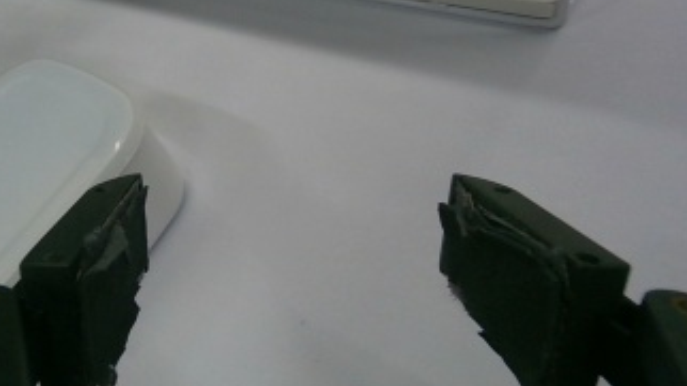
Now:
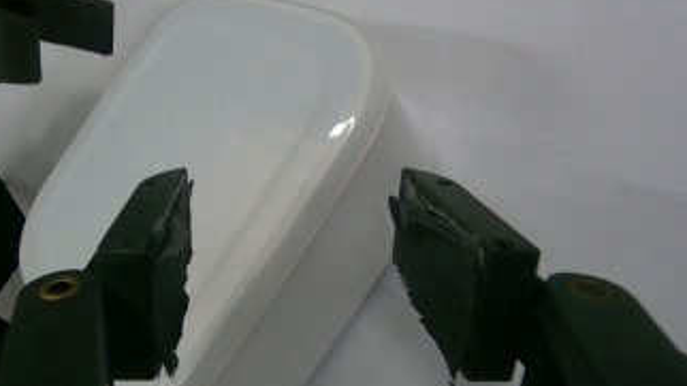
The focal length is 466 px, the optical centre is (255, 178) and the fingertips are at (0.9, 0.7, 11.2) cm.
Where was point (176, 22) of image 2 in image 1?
[17, 77]
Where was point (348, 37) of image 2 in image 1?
[117, 94]
